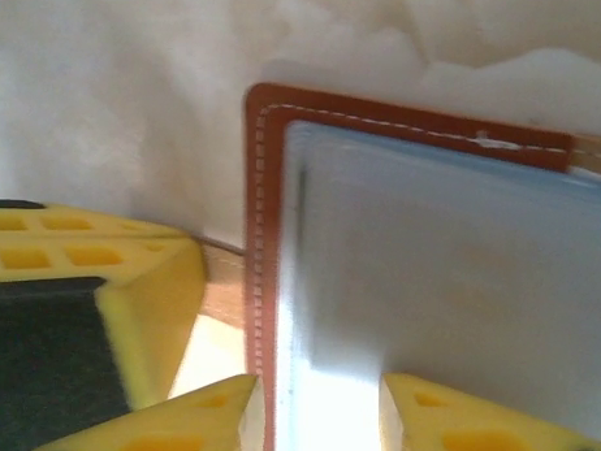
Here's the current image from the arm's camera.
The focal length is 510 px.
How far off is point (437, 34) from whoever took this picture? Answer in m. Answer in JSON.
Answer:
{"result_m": 0.080}
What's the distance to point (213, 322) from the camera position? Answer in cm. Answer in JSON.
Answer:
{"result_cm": 13.4}
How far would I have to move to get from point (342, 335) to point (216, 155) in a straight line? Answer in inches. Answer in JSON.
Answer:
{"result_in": 1.9}
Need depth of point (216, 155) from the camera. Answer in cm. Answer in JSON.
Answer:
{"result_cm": 11.3}
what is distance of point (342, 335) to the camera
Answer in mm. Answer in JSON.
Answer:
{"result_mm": 106}
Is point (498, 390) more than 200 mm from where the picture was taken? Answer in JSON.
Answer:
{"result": false}
